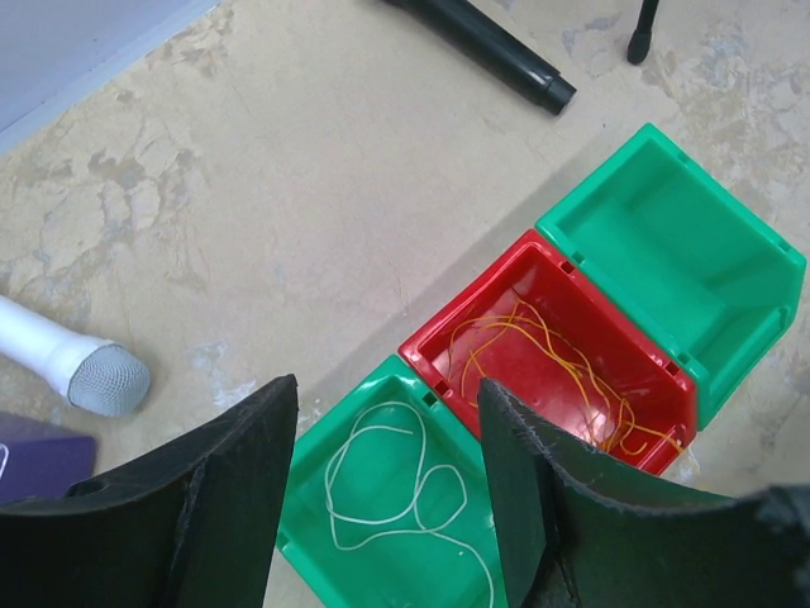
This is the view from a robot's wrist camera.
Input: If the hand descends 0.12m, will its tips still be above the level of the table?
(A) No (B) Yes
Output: B
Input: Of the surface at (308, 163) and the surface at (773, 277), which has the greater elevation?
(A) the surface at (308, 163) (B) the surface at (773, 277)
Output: B
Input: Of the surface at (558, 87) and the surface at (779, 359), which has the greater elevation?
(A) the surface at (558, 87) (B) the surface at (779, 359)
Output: A
